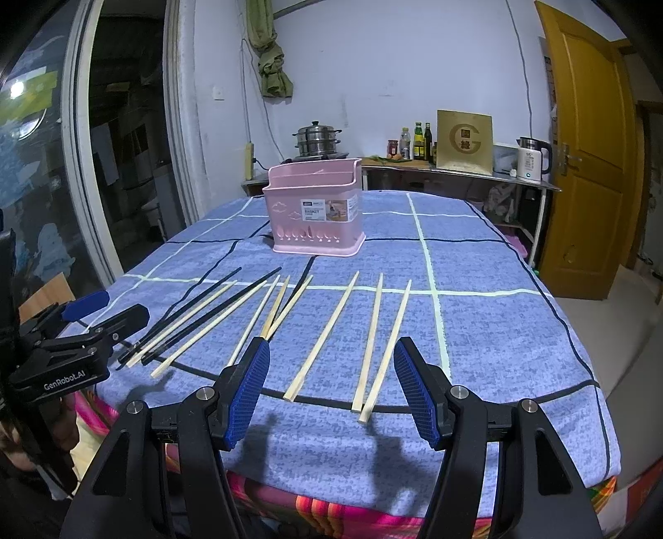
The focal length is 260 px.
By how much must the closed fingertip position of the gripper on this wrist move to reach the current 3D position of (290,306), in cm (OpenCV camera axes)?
(-4.6, -0.4, 16.2)

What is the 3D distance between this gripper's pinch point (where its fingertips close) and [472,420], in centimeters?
8.2

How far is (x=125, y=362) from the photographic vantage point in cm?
21.6

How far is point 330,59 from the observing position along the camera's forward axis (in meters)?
1.293

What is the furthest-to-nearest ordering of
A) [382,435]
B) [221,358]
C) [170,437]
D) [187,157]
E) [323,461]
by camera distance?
[187,157]
[221,358]
[382,435]
[323,461]
[170,437]

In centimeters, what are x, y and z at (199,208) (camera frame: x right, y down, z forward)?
(-73.1, -39.0, 126.0)

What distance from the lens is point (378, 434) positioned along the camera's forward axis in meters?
0.152

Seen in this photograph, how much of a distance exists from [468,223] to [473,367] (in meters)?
0.384

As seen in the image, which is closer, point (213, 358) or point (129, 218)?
point (213, 358)

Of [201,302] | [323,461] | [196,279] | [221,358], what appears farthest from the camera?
[196,279]

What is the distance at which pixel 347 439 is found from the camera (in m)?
0.130

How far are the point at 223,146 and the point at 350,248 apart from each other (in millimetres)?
1274

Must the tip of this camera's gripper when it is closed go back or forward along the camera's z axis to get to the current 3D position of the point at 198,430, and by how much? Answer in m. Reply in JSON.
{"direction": "back", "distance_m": 0.073}

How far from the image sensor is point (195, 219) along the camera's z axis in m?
1.310

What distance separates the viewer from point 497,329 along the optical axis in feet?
0.715

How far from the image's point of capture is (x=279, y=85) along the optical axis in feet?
4.628

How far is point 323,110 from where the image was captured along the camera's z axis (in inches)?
60.01

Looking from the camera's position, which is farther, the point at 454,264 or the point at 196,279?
the point at 196,279

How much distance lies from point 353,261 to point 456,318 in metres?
0.172

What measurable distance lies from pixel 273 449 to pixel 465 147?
1.346 metres

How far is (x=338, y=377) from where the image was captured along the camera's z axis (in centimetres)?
20.2

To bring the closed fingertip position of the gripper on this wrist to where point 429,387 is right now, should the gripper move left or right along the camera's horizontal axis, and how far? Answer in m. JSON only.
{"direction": "right", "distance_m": 0.033}

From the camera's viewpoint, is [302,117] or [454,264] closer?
[454,264]

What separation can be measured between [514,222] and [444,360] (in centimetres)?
162.5

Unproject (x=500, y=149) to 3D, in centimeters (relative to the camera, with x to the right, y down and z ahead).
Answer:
(97.9, -74.0, 108.3)

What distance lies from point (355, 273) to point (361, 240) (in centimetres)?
10.0

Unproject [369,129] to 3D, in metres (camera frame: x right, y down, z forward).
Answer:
(0.267, -1.006, 1.508)
